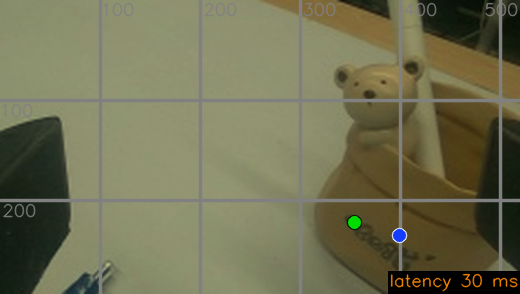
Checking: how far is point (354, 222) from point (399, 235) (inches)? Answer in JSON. {"value_in": 0.8}
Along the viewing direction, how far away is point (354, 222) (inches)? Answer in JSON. {"value_in": 8.4}
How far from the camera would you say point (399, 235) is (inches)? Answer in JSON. {"value_in": 7.9}
